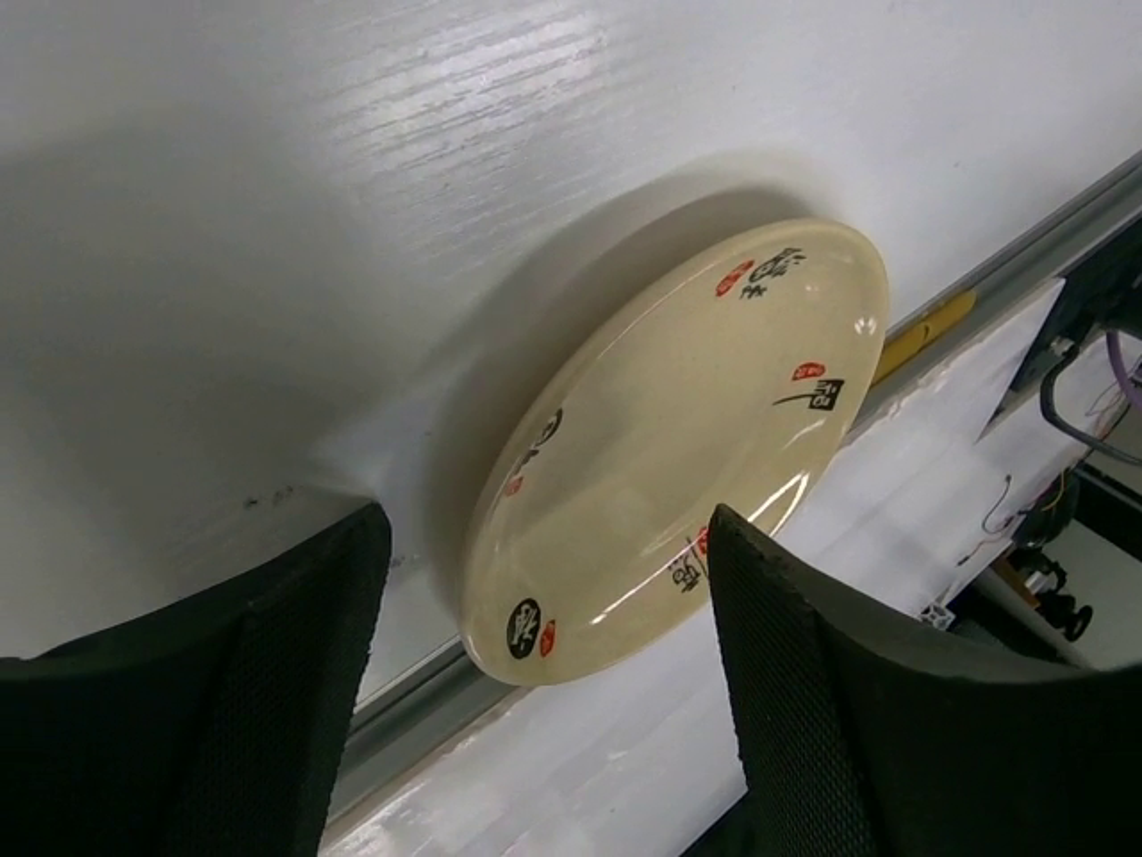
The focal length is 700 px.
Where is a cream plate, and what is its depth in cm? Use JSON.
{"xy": [719, 391], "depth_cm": 20.2}
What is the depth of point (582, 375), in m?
0.149
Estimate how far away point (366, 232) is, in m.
0.109
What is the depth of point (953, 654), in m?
0.071
